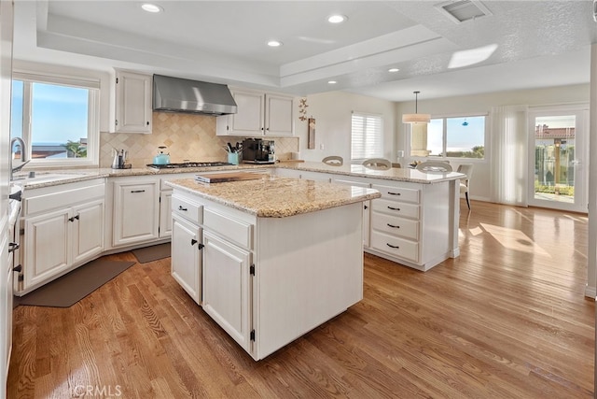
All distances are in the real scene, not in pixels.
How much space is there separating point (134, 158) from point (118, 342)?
2.85 m

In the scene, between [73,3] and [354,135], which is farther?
[354,135]

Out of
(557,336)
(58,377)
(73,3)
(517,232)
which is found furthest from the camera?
(517,232)

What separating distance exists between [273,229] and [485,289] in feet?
6.76

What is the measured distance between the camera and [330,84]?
461cm

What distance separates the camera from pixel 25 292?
2.48 meters

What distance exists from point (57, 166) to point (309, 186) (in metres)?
3.13

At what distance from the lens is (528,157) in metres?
6.72

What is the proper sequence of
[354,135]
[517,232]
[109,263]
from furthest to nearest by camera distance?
[354,135], [517,232], [109,263]

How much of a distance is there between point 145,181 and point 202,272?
1962 millimetres

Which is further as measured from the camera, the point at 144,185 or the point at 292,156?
the point at 292,156

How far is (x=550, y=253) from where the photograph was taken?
3658mm

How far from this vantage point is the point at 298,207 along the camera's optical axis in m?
1.65

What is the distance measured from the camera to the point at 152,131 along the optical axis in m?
4.30

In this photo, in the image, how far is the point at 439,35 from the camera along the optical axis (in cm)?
281

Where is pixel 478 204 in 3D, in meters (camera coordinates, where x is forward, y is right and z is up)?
(7.04, 3.87, -0.10)

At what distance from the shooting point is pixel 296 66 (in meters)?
4.53

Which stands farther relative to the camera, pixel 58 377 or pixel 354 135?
pixel 354 135

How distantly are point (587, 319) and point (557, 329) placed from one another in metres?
0.34

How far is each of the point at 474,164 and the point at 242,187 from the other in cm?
683

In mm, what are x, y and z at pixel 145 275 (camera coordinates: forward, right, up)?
(3006, -1404, -691)

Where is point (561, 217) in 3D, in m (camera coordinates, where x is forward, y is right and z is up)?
(5.73, 4.58, -0.31)

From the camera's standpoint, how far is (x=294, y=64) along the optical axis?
4547 mm
